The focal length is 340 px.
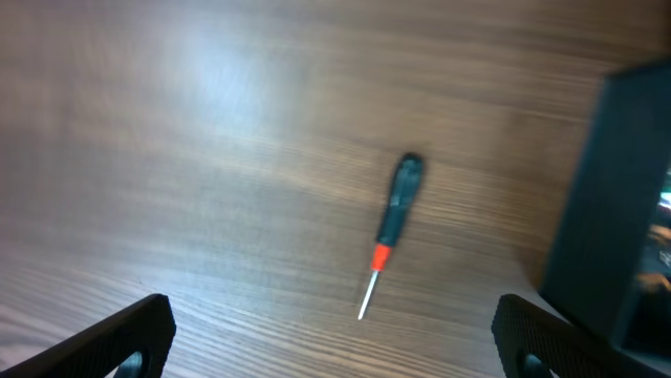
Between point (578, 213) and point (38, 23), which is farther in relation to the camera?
point (38, 23)

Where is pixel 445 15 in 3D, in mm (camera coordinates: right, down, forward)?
(84, -135, 260)

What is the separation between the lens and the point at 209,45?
10.93 inches

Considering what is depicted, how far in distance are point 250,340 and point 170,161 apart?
177mm

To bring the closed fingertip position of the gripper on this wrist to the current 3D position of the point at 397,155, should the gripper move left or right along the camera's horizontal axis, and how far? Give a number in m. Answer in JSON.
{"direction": "right", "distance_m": 0.051}

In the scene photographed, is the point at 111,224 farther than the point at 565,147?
Yes

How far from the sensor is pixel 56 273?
318 millimetres

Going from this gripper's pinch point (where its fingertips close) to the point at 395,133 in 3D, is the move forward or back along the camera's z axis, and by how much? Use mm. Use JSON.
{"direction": "forward", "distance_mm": 181}

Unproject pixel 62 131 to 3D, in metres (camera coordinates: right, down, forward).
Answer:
(-0.242, -0.052, 0.298)

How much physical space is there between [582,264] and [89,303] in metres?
0.42

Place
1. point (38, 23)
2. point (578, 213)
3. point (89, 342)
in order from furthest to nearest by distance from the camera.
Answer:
point (38, 23) → point (578, 213) → point (89, 342)

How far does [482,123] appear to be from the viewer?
269 mm

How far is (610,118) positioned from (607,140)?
0.056 feet

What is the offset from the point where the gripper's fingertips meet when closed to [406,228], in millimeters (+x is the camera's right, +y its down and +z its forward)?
(60, -2, 191)

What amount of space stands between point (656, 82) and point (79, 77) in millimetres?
430

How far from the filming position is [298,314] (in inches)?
12.01

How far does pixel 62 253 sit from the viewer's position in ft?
1.03

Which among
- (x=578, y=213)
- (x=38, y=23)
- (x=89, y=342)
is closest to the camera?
(x=89, y=342)

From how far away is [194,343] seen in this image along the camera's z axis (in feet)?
1.04

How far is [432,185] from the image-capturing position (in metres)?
0.28

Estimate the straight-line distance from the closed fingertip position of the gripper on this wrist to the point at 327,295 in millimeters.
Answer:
213

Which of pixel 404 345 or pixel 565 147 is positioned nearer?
pixel 565 147

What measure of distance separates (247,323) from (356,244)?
0.13 metres

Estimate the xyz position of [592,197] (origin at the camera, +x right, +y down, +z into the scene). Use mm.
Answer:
(187, 6, 246)

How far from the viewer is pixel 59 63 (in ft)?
0.95

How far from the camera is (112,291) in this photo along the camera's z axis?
0.32 meters

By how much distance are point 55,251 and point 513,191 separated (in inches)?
16.25
